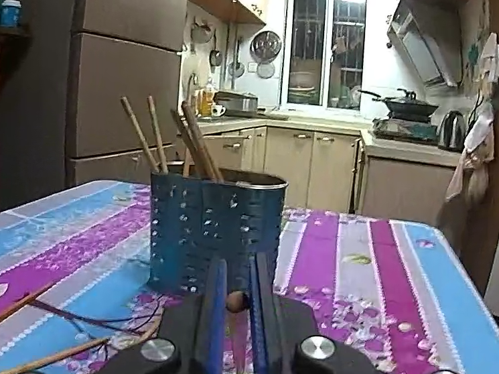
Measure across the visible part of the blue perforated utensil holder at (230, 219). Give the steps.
Physical size ≈ 14.1 cm
Opposite edges: (150, 230), (280, 232)
Size in the image = sqrt((280 - 150)^2 + (232 - 230)^2) = 130 px
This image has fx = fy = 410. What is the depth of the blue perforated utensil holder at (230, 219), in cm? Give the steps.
Depth = focal length * physical size / size in the image = 410 * 14.1 / 130 = 44.5 cm
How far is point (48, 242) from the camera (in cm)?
55.3
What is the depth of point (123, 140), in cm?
124.9
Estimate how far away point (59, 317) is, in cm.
37.2
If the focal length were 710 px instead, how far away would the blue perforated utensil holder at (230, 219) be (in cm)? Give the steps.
Depth = focal length * physical size / size in the image = 710 * 14.1 / 130 = 77.0 cm
